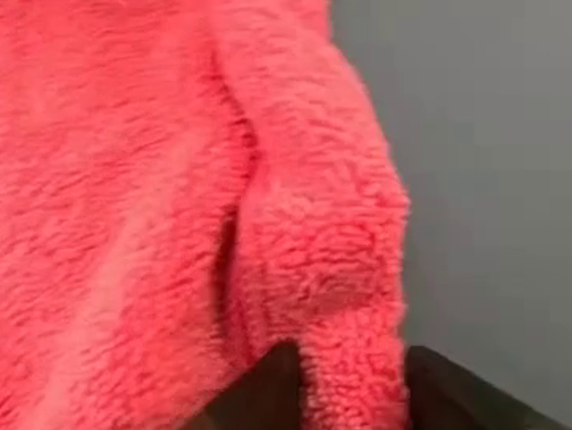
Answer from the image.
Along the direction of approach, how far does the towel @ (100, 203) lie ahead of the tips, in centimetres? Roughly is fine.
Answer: To be level with the towel @ (100, 203), the gripper must still advance 3 cm.
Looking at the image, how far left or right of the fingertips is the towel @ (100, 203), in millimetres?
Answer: The lateral offset of the towel @ (100, 203) from the gripper fingertips is 59 mm to the left.
